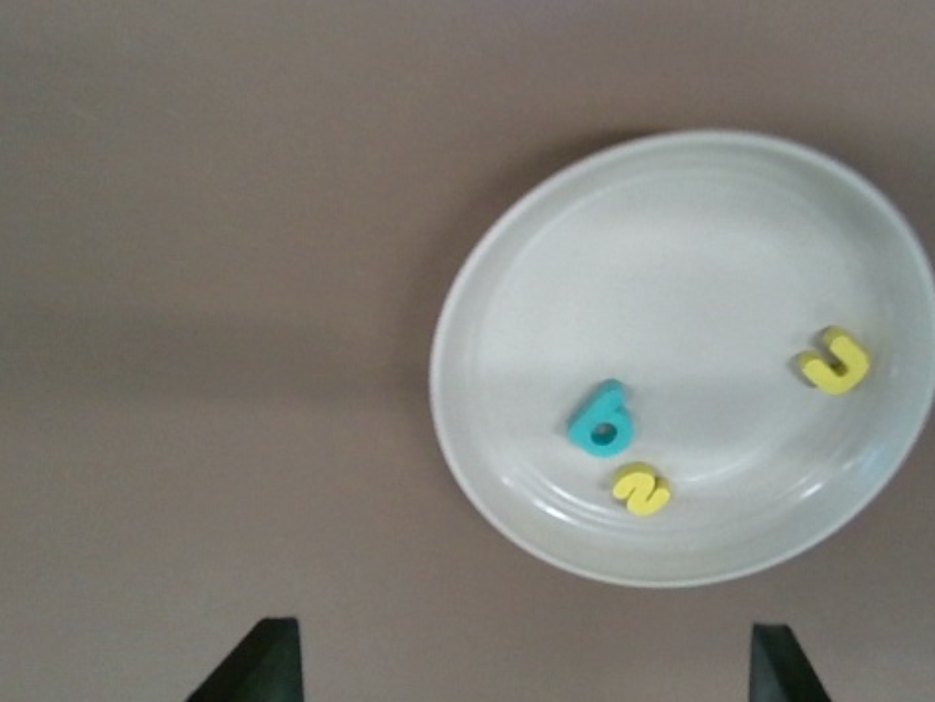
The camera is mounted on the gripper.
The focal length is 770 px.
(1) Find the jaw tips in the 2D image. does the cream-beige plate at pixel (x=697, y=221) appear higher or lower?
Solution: higher
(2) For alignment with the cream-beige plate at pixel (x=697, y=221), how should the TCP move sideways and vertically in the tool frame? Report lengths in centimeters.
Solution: 5.5 cm right, 9.7 cm up
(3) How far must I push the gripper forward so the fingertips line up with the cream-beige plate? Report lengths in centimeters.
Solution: about 13.5 cm
